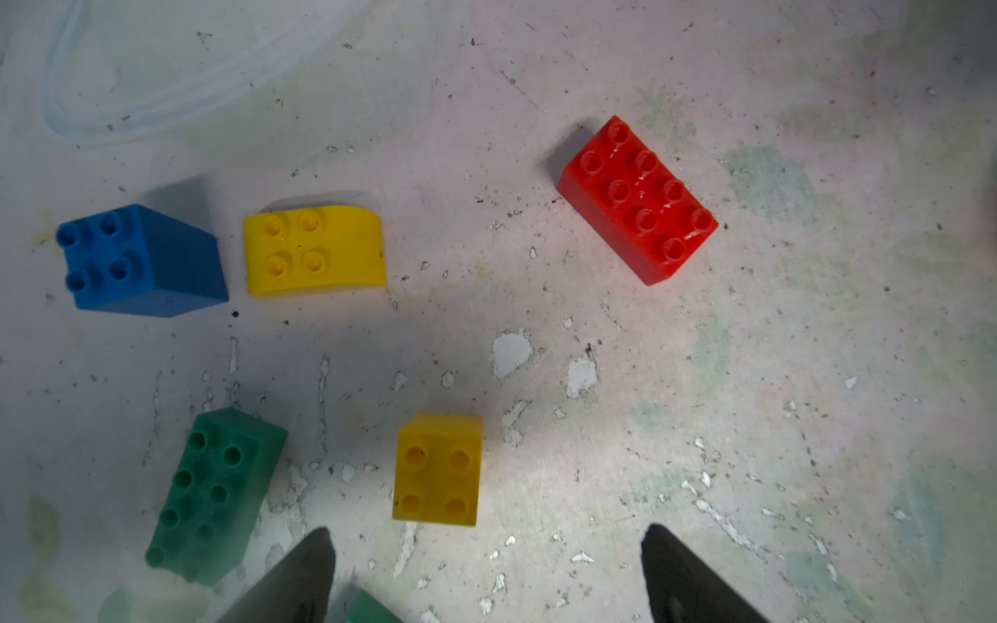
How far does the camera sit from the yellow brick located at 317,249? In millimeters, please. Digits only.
154
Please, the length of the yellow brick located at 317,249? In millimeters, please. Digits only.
60
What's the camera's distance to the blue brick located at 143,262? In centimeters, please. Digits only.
13.8
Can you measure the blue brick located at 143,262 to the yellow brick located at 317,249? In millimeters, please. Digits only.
63
